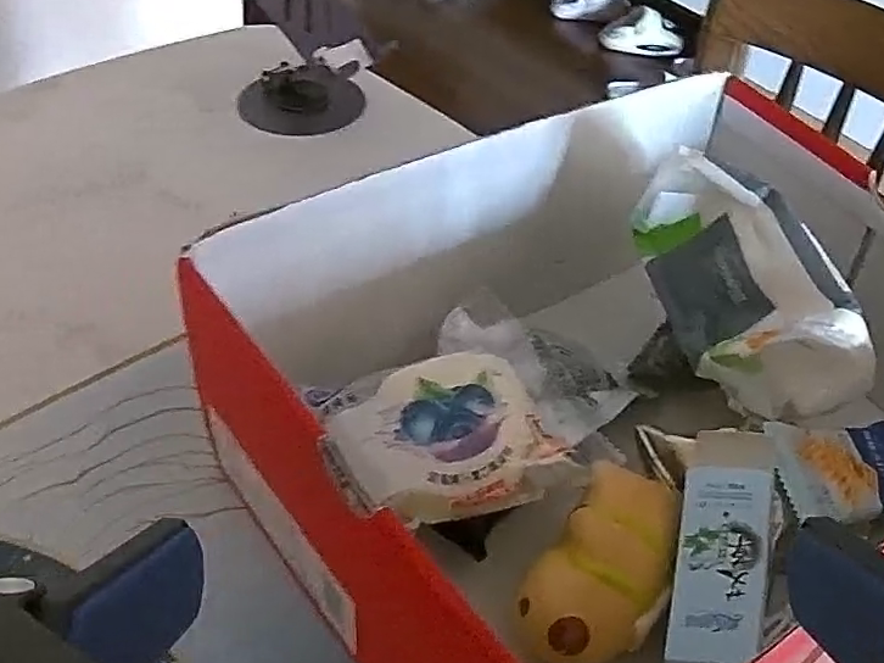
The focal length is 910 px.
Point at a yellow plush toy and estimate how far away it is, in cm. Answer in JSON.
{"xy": [597, 589], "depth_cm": 28.5}
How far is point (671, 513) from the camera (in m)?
0.307
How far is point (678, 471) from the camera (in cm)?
34.6
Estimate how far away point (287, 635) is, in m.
0.308
